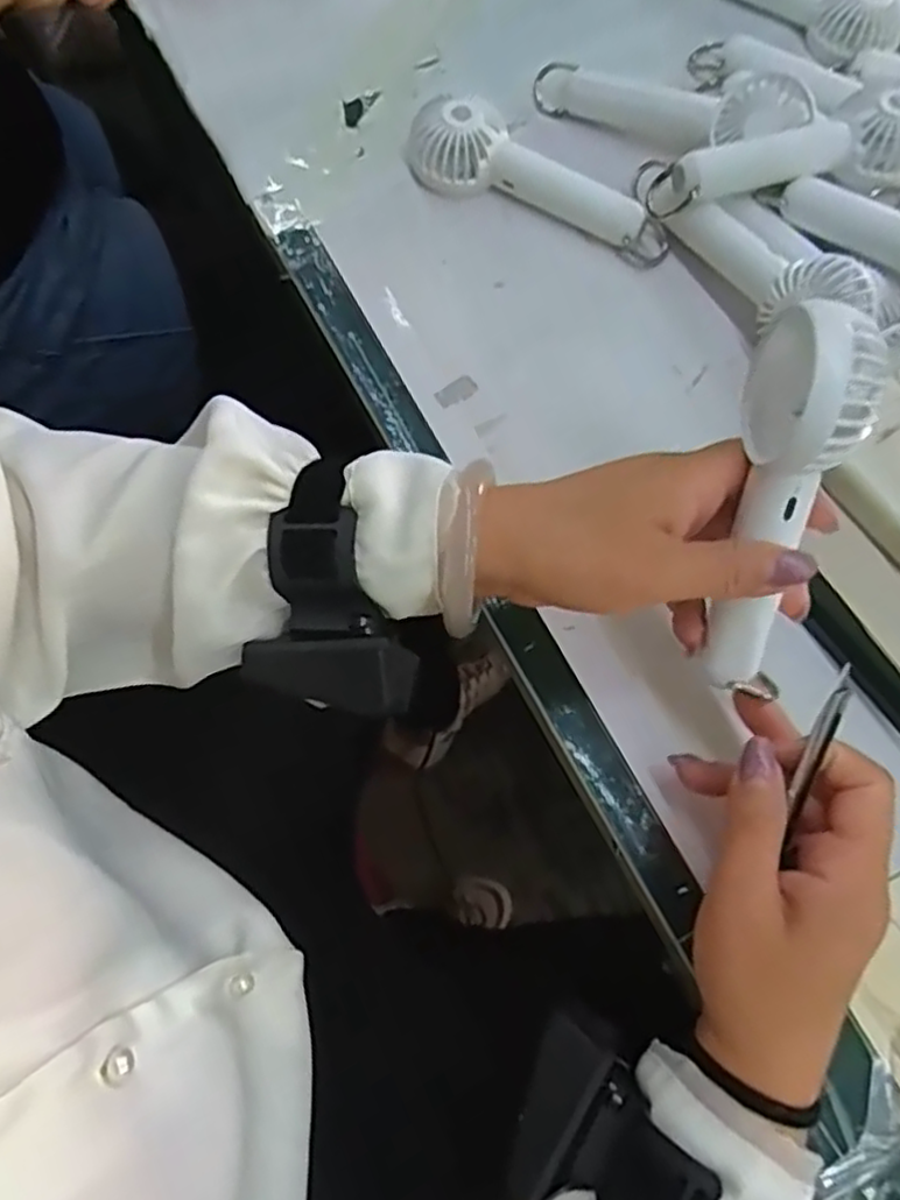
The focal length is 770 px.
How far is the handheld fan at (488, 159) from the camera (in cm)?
44.7
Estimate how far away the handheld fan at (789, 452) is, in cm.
29.7
